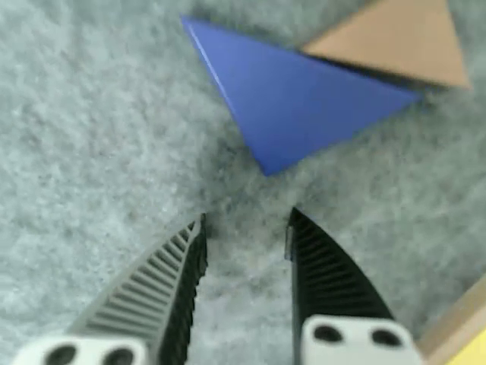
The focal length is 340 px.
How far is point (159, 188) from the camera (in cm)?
11.2
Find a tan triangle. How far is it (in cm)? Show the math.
Pixel: (395, 38)
Opposite edges: (314, 38), (459, 44)
Size in pixels = √((459 - 314)² + (44 - 38)²) = 145 px
True size ≈ 3.8 cm
Depth = focal length · true size / size in pixels = 340 · 3.8 / 145 = 8.9 cm
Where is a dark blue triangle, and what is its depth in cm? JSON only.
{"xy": [297, 106], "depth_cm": 9.6}
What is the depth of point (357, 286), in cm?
9.0
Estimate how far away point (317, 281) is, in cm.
9.3
